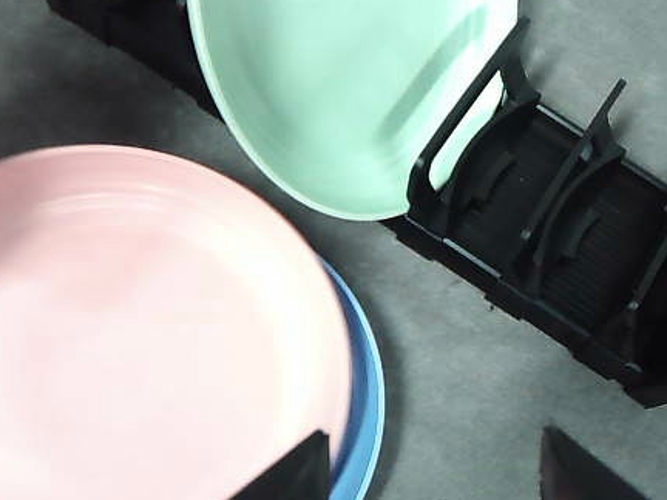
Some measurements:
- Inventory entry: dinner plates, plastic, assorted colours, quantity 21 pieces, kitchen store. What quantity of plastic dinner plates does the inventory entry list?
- The entry lists 21 pieces.
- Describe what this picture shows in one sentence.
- A pink plate lies over a blue one on a grey surface, next to a black rack holding a mint green plate.
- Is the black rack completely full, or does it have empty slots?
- It has empty slots.
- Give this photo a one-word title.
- Plates
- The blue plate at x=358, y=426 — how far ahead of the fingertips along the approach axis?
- 7.2in
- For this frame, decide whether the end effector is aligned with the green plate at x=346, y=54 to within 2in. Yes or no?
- no
